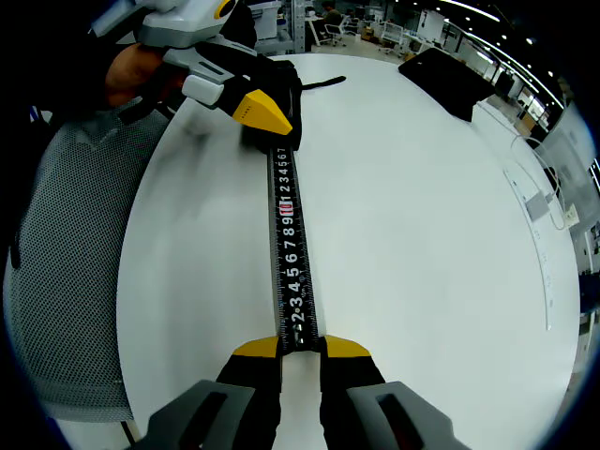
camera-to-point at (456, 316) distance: 13 centimetres
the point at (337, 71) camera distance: 29 centimetres
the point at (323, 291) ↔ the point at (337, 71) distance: 41 centimetres
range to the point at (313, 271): 15 centimetres
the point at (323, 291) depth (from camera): 14 centimetres
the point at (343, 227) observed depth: 16 centimetres
